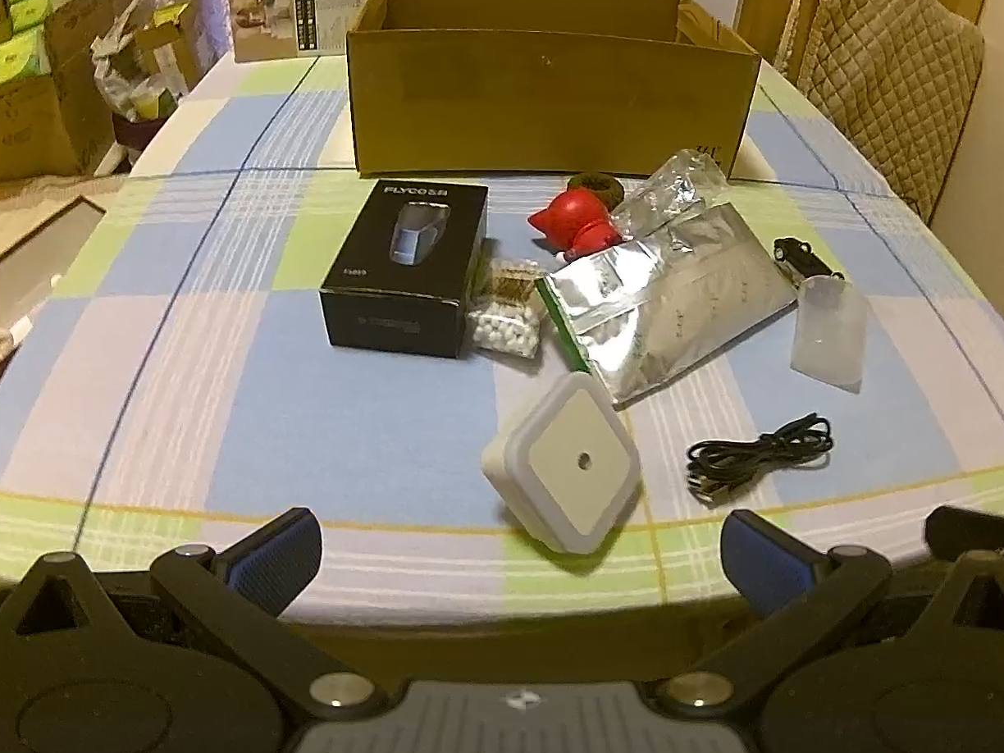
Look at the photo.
Prompt: Would a computed width ratio of the cardboard box seen at column 467, row 73 over the silver foil bag seen at column 641, row 310 below one be a mistake?
Response: yes

Prompt: If the cardboard box seen at column 467, row 73 rested centered on top of the black product box seen at column 399, row 284, would it hide the black product box seen at column 399, row 284 from a camera looking straight down?
Response: yes

